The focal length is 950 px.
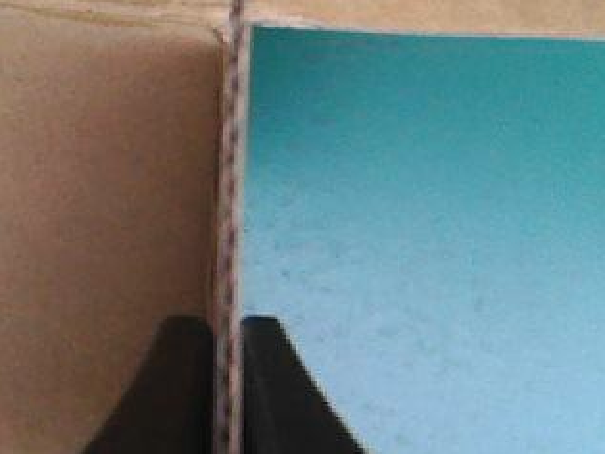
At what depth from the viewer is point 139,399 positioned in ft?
0.318

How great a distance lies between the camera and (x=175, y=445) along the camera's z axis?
3.49 inches

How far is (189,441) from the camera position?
0.297ft

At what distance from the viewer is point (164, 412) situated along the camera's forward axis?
0.094 metres

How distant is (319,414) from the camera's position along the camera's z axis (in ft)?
0.317

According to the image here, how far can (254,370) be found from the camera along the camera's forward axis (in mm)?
104

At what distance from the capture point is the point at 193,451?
0.296 feet

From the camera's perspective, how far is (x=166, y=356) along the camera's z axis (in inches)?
4.16
